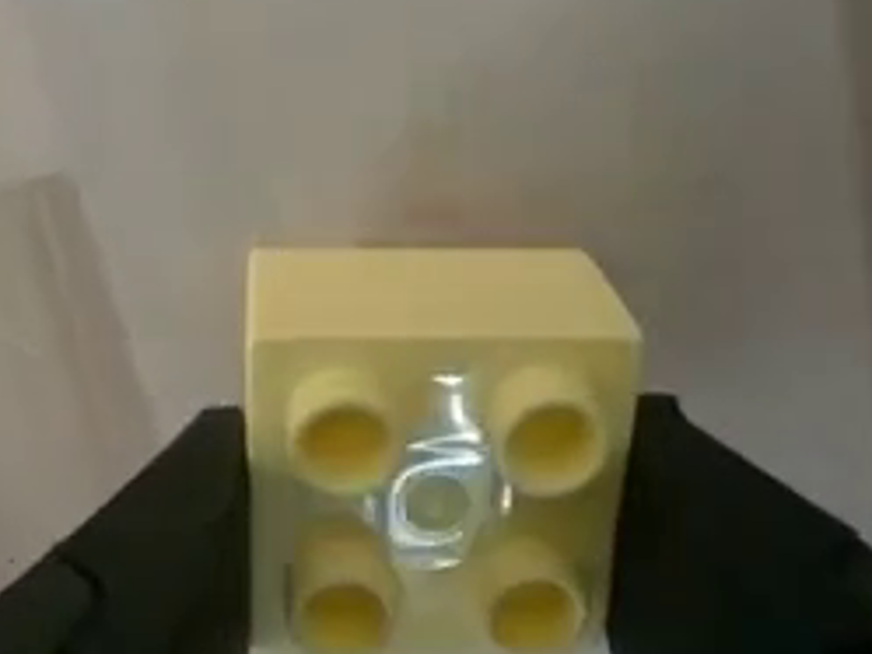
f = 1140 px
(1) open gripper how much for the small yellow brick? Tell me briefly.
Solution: 3.1 cm
